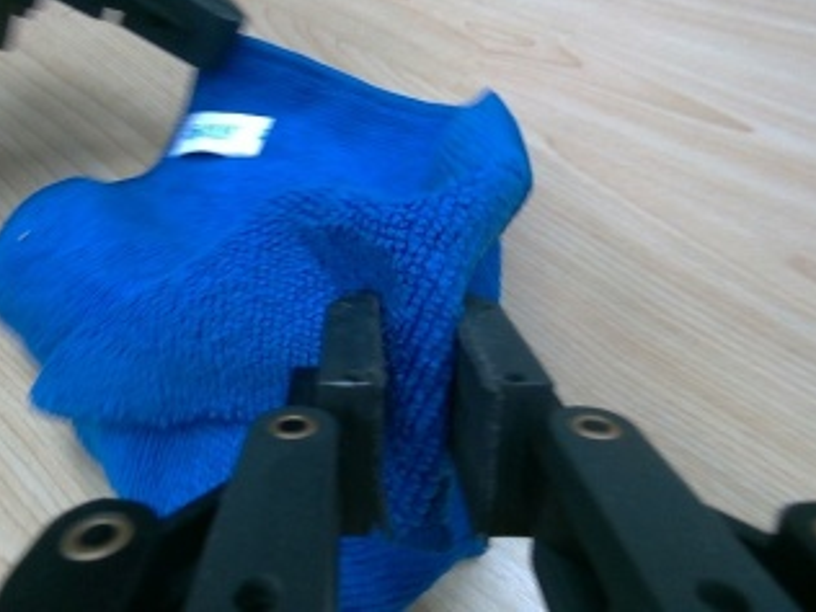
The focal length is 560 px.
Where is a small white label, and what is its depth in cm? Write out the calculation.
Pixel: (218, 132)
Opposite edges: (179, 134), (267, 134)
Apparent size = 267 - 179 = 88 px
True size ~ 3.4 cm
Depth = focal length * true size / apparent size = 560 * 3.4 / 88 = 21.6 cm
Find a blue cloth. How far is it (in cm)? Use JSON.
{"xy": [200, 334], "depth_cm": 12.6}
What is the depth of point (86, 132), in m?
0.247
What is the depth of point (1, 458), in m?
0.161
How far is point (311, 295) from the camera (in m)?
0.120
